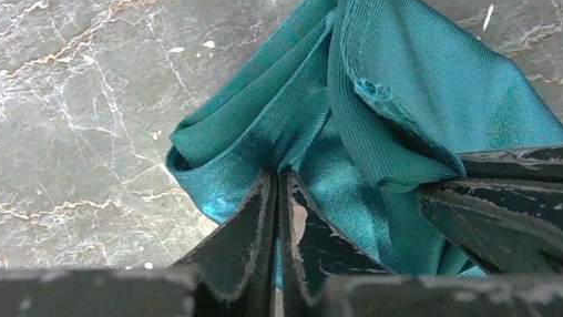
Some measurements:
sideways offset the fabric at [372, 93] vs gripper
0.020m right.
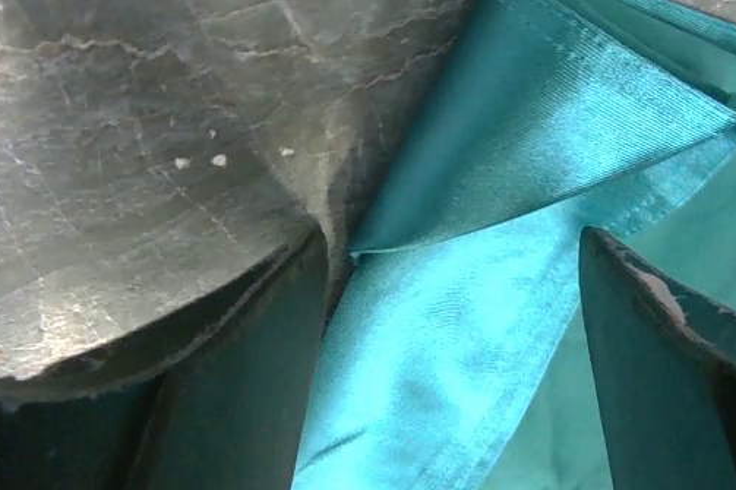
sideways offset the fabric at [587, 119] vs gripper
0.029m right.
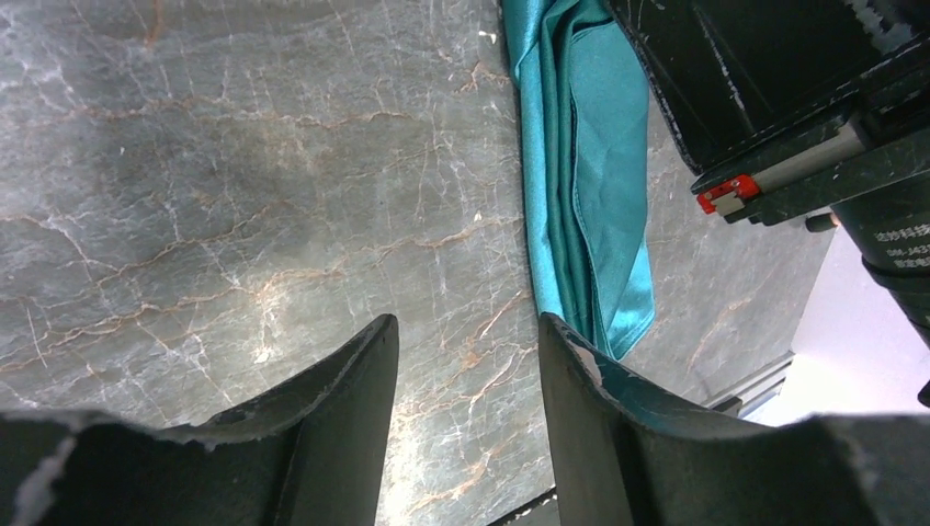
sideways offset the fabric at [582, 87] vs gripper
0.053m right.
